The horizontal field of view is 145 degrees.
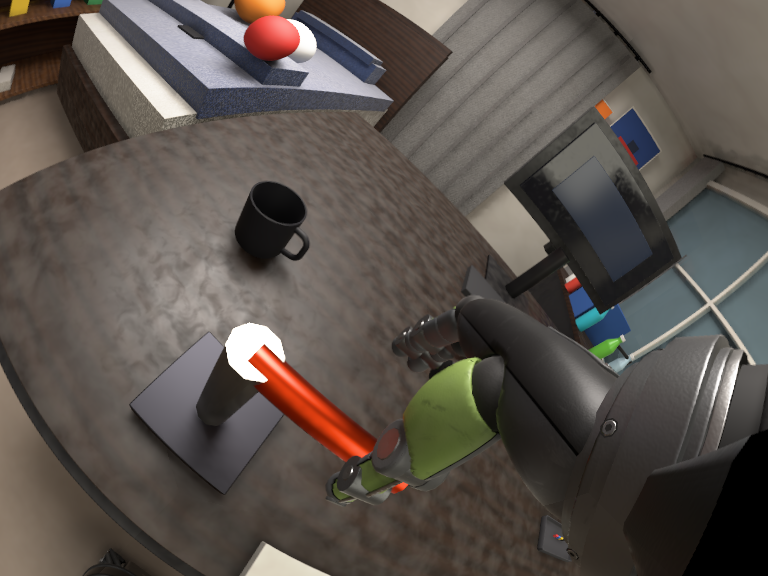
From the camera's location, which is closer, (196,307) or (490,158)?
(196,307)

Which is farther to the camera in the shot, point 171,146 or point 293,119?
point 293,119

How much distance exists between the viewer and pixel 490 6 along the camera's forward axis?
5.405 ft

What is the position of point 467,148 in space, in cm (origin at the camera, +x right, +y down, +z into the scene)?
(73.9, -123.4, 241.6)

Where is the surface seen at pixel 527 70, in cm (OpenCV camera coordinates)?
(119.2, -180.7, 186.2)

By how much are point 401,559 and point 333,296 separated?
18.01 inches

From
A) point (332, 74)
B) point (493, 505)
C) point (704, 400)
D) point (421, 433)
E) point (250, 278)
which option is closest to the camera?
point (704, 400)

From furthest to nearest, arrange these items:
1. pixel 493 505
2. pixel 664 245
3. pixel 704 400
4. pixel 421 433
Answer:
pixel 664 245
pixel 493 505
pixel 421 433
pixel 704 400

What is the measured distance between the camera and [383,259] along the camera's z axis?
0.701 meters

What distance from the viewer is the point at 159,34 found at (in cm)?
66.1

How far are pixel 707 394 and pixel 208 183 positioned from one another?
2.061 feet

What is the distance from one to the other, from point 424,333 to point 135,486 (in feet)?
1.112

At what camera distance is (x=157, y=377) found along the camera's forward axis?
0.258 metres

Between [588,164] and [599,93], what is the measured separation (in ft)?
6.243

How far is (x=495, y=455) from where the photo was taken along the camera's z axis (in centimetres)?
57.2

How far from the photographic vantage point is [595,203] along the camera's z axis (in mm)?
829

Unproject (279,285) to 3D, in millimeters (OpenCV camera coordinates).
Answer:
(-170, -4, 473)

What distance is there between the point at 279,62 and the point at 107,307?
3.711ft

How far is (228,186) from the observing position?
50.8 cm

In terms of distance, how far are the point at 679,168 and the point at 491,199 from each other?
80.92 inches

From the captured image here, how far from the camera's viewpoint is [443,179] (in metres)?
2.642

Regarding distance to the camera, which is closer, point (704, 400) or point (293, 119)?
point (704, 400)

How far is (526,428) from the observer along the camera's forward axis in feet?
0.197
